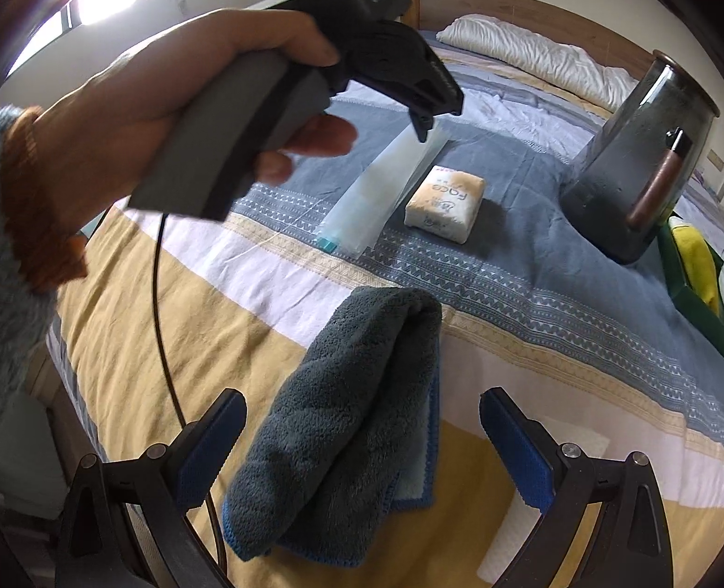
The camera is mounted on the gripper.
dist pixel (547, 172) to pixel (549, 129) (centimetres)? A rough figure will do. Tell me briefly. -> Just about 23 cm.
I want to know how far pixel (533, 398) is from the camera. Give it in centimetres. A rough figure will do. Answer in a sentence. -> Its depth is about 15 cm.
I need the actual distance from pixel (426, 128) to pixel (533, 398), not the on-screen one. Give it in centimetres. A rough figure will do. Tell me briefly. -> Roughly 20 cm.
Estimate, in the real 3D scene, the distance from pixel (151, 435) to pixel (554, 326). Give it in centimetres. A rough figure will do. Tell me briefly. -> About 31 cm apart.
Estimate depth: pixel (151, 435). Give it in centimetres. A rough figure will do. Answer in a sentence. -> That's 15 cm.
